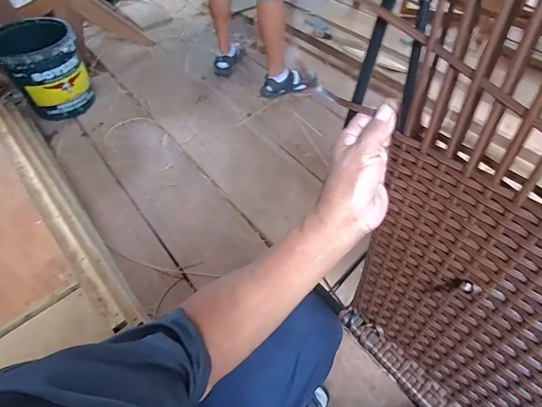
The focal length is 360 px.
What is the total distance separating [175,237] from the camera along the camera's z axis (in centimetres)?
128.5

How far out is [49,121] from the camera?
5.193 feet

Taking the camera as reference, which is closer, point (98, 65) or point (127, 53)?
point (127, 53)

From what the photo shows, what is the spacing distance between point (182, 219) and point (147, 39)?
4.727 feet

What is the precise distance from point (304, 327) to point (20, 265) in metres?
0.67

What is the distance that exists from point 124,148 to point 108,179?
0.18 meters

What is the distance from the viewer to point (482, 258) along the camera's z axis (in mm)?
294

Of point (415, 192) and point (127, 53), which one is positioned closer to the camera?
point (415, 192)

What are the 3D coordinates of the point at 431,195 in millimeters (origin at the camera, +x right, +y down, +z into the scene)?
(145, -7, 314)

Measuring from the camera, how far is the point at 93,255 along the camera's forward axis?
3.093 feet

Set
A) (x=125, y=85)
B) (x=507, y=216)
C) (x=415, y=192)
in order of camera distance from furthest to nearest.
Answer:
(x=125, y=85) → (x=415, y=192) → (x=507, y=216)

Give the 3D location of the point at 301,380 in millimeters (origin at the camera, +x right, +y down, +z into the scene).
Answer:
(43, 237, 492)

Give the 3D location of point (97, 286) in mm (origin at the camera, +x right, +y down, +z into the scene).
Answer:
(-394, 188, 865)

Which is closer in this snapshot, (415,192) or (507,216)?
(507,216)

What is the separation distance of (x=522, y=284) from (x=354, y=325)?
8.61 inches

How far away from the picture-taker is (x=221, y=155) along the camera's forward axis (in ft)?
4.74

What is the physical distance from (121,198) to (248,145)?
0.50 meters

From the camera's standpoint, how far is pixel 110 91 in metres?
1.69

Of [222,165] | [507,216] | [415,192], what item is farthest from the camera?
[222,165]

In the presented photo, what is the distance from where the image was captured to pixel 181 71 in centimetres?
189.3

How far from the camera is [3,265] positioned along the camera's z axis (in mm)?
821

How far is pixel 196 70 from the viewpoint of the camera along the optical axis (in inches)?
77.97

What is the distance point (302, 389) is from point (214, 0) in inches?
62.54
